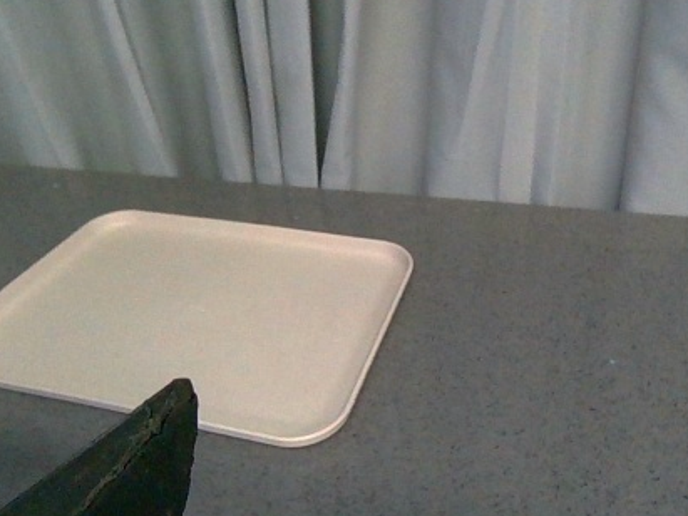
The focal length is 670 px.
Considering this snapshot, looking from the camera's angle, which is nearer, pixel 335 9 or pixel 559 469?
pixel 559 469

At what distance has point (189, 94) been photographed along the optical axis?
0.712 metres

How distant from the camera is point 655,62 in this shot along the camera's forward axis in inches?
20.93

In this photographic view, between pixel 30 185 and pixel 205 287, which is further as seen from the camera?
pixel 30 185

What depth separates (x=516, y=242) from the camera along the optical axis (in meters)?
0.598

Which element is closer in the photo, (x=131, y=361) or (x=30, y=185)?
(x=131, y=361)

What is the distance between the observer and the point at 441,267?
570mm

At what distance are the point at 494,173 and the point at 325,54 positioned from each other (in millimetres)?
198

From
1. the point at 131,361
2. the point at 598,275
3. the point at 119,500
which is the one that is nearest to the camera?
the point at 119,500

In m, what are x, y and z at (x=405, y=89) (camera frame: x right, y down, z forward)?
(0.060, -0.161, 0.633)

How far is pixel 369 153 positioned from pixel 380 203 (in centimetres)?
5.3

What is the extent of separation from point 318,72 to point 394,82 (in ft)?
0.244

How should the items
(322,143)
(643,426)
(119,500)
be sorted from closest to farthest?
(119,500) < (643,426) < (322,143)

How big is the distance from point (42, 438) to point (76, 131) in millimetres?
447

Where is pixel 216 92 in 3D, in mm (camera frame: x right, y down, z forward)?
(-124, -164, 677)

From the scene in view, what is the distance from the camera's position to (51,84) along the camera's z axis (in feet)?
2.465

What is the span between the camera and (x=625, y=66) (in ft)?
1.848

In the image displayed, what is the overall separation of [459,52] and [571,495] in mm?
376

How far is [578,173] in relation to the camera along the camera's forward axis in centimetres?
63.5

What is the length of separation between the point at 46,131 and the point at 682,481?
28.09 inches

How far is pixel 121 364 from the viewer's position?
490mm

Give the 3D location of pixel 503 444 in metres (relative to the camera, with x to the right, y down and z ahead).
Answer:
(0.097, 0.114, 0.399)

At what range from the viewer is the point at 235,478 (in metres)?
0.396
